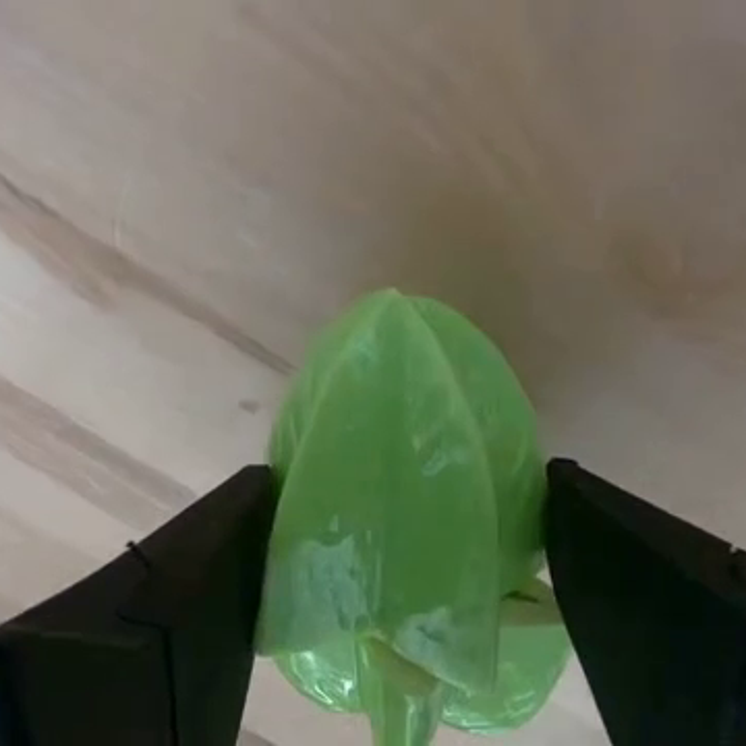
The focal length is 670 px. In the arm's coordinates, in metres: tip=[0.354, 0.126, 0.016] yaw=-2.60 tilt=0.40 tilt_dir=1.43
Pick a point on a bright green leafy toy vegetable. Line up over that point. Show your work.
Bright green leafy toy vegetable: at (413, 635)
Spot straight below the gripper: (403, 490)
Gap right in the image ~ 0.006 m
Gap up in the image ~ 0.001 m
Image right, in the arm's axes = (cos(yaw), sin(yaw)) = (cos(-2.60), sin(-2.60)) = (-0.857, -0.516)
Image up, in the arm's axes = (-sin(yaw), cos(yaw)) = (0.516, -0.857)
Move = gap right * image right + gap up * image up = 0.006 * (-0.857, -0.516) + 0.001 * (0.516, -0.857) = (-0.005, -0.004) m
Goal = tip + move = (0.354, 0.126) + (-0.005, -0.004) = (0.349, 0.122) m
Length of the move = sqrt((-0.005)**2 + (-0.004)**2) = 0.006 m
Lined up already (within 0.02 m)? 0.006 < 0.02, so yes
